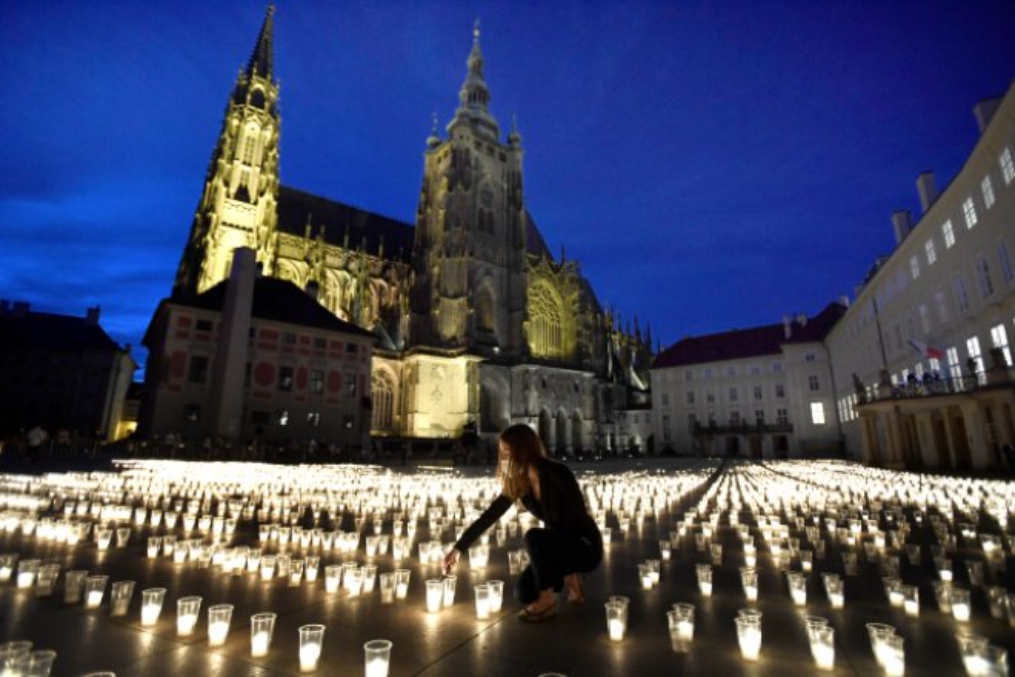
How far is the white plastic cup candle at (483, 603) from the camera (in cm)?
343.6
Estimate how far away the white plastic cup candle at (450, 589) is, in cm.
367.8
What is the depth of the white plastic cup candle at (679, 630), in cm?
285.9
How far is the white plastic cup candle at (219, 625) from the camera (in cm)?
286.3
